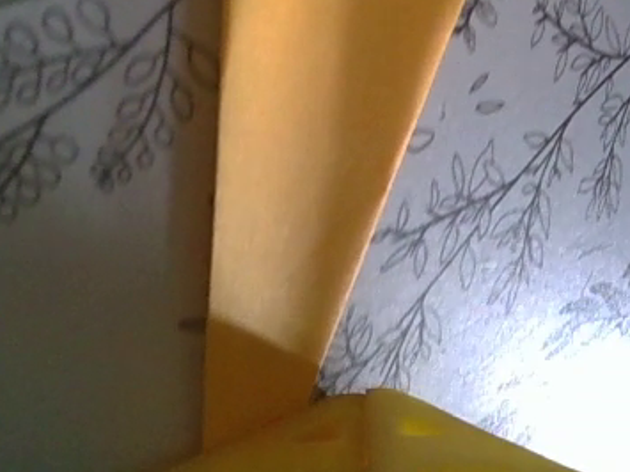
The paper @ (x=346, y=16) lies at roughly 0.071 m from the camera.
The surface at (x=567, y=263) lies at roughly 0.120 m from the camera.
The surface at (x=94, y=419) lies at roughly 0.072 m from the camera.
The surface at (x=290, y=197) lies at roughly 0.075 m from the camera.
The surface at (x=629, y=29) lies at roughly 0.111 m from the camera.
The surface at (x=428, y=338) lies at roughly 0.101 m from the camera.
